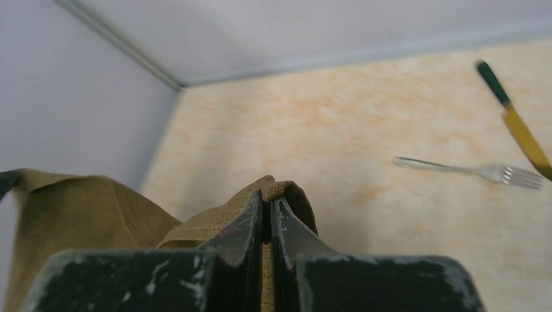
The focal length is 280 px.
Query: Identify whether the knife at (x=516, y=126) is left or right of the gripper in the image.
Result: right
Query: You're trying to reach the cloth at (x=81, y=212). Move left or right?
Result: left
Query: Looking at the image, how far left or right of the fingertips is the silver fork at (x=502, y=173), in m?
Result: 0.286 m to the right
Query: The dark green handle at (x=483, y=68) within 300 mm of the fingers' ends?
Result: no
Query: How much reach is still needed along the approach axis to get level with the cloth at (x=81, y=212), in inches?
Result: 2.7 in
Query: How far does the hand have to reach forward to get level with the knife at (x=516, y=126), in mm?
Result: 180 mm
